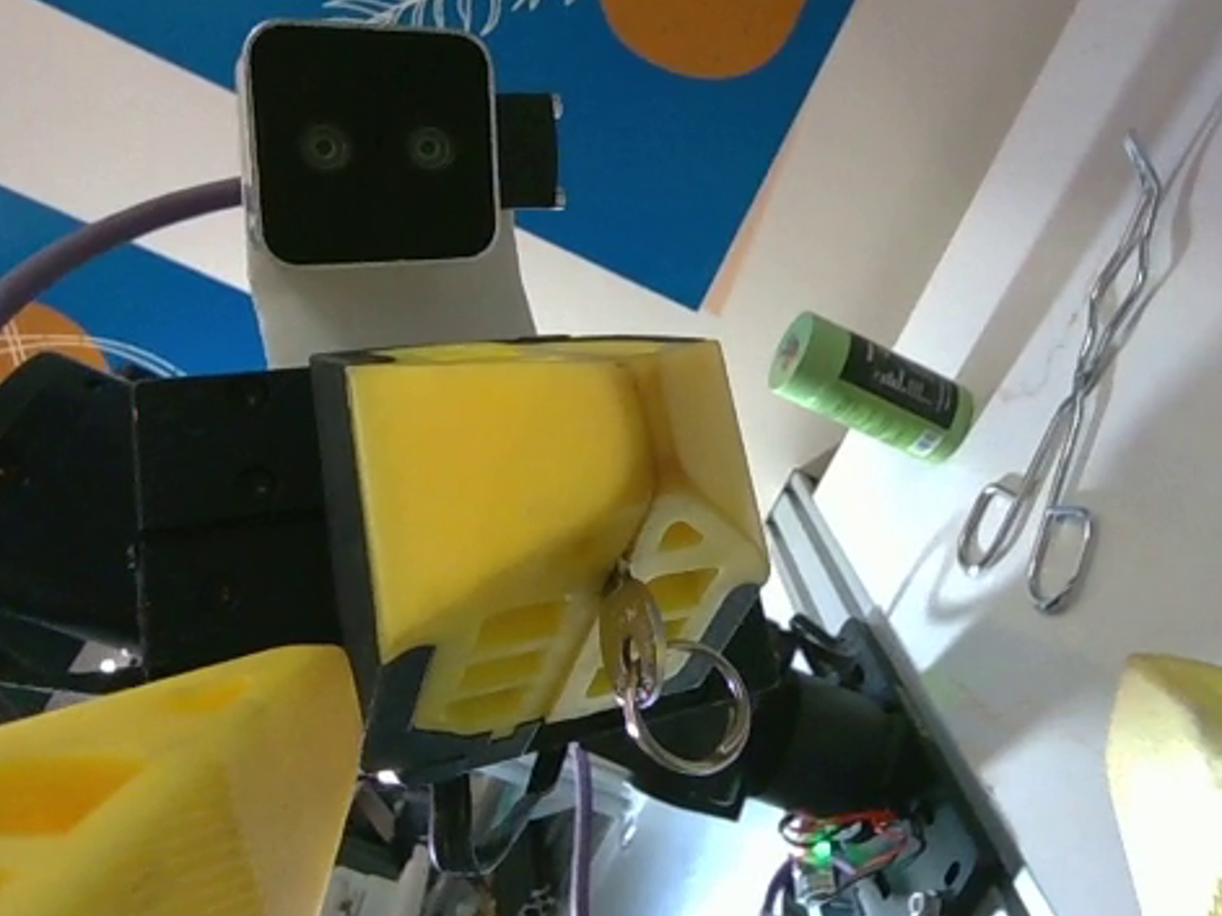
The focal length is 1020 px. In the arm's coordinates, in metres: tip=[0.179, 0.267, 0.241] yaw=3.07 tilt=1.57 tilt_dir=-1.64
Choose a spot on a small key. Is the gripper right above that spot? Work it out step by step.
Small key: at (631, 618)
Where the gripper would land: right of the picture
Offset right in the picture ≈ -0.015 m
Offset up in the picture ≈ 0.022 m
Picture right, in the arm's axes = (cos(yaw), sin(yaw)) = (cos(3.07), sin(3.07)) = (-0.997, 0.072)
Picture up, in the arm's axes = (-sin(yaw), cos(yaw)) = (-0.072, -0.997)
Move = offset right × picture right + offset up × picture up = -0.015 × (-0.997, 0.072) + 0.022 × (-0.072, -0.997) = (0.013, -0.023) m
Target = tip + move = (0.179, 0.267) + (0.013, -0.023) = (0.192, 0.244) m
Distance to move = √(0.013² + (-0.023)²) = 0.026 m
Lined up (within 0.02 m)? 0.026 ≥ 0.02, so no
